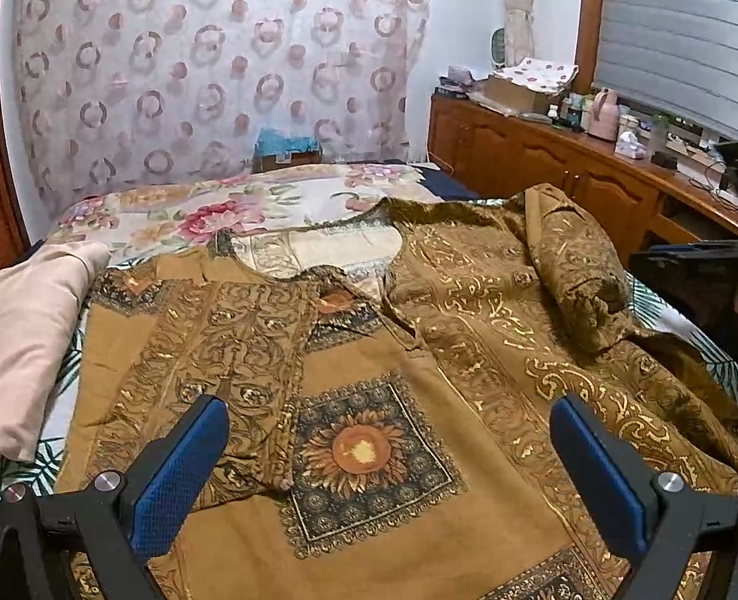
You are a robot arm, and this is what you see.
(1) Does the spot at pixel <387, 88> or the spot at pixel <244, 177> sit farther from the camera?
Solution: spot at pixel <387, 88>
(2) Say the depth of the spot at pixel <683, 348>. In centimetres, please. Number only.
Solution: 23.6
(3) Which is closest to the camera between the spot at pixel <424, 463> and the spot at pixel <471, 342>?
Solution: spot at pixel <424, 463>
